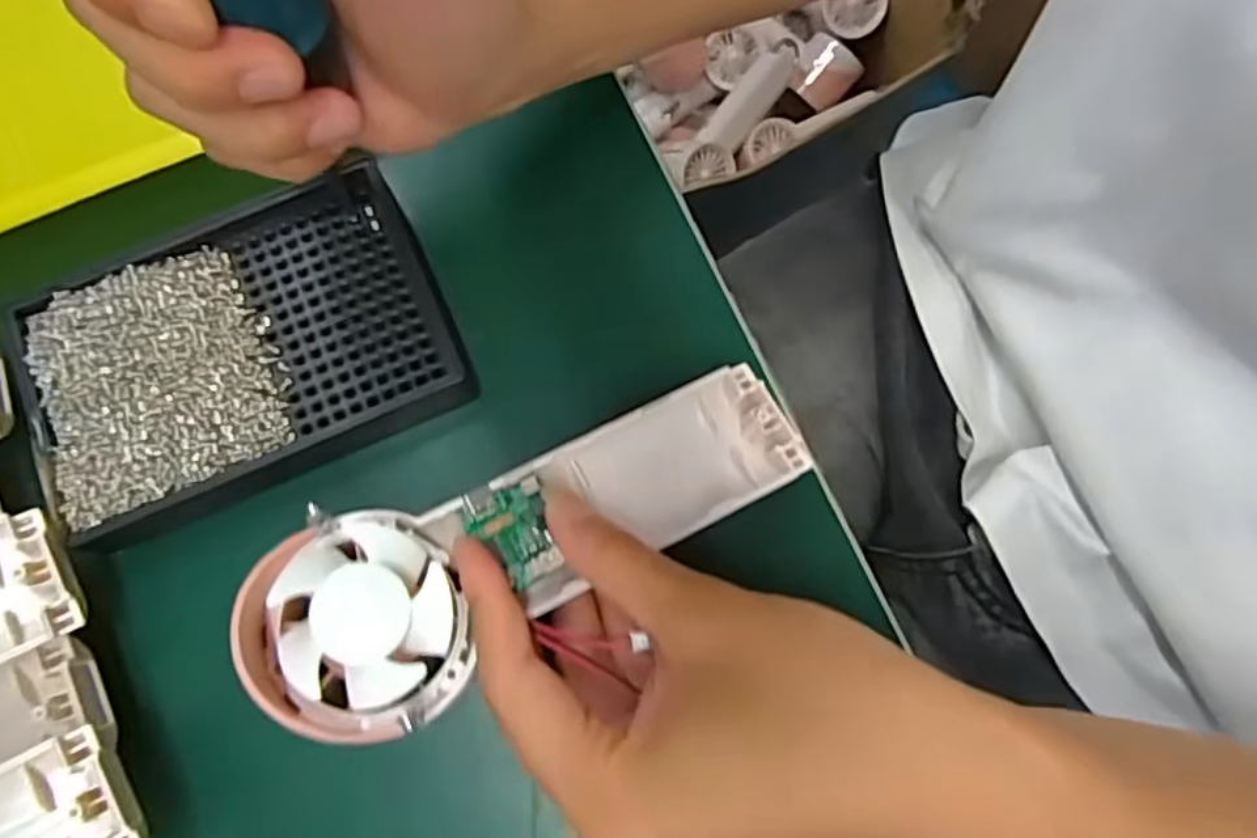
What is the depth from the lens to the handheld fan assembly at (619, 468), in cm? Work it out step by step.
Edges: (248, 692), (746, 362)
True size parallel to the image plane ≈ 18.1 cm
Size in the image = √((746 - 248)² + (692 - 362)²) = 597 px
Focal length ≈ 800 px
Distance = focal length · true size / size in the image = 800 · 18.1 / 597 = 24.3 cm
